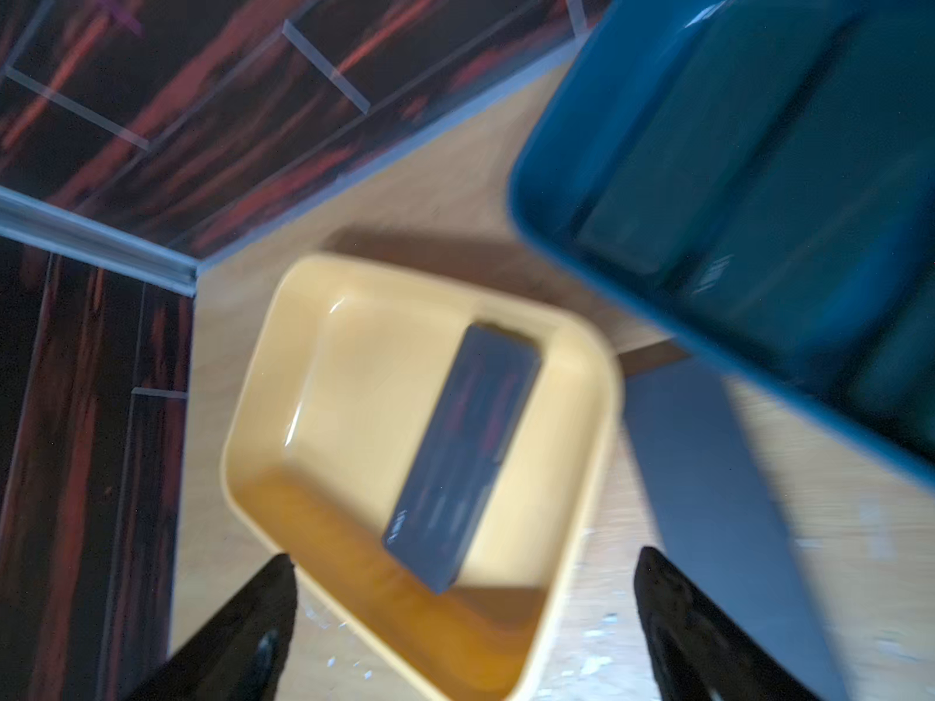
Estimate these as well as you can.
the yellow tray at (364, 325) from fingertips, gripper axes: left by 10.6 cm; down by 8.2 cm; forward by 33.0 cm
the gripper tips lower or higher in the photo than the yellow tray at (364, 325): lower
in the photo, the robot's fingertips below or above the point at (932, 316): below
